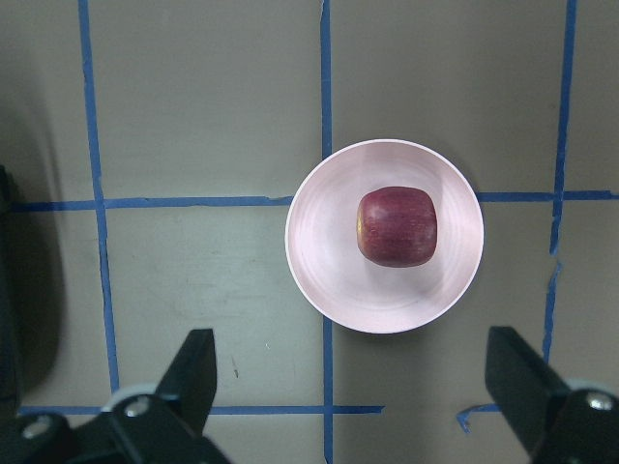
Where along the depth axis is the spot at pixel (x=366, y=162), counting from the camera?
Roughly 45.5 centimetres.

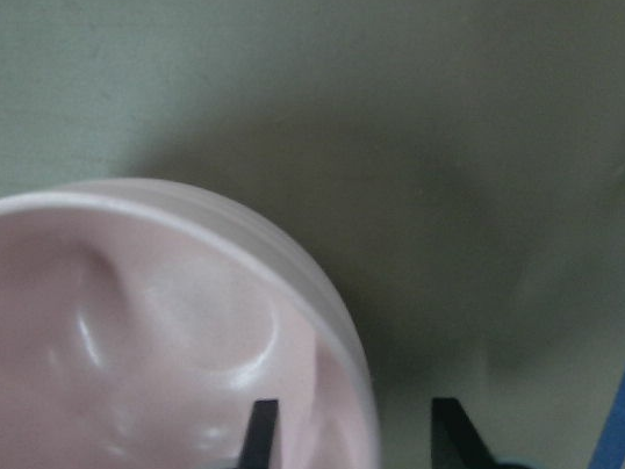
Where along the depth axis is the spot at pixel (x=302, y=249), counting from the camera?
Roughly 16.2 centimetres.

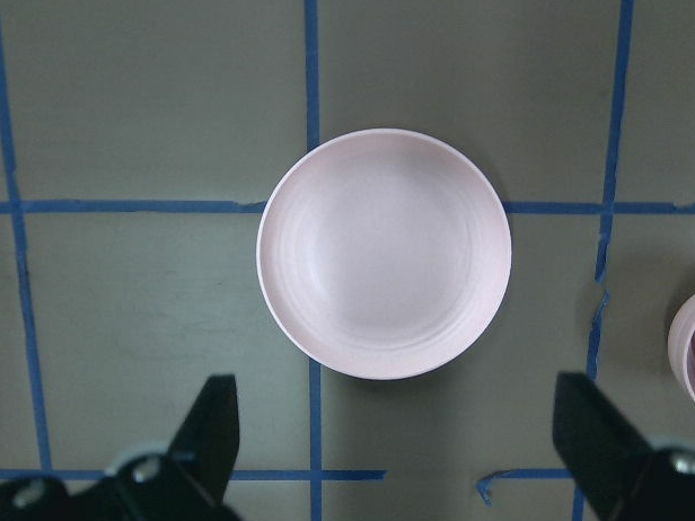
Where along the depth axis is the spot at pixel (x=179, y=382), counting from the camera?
Roughly 45.9 centimetres.

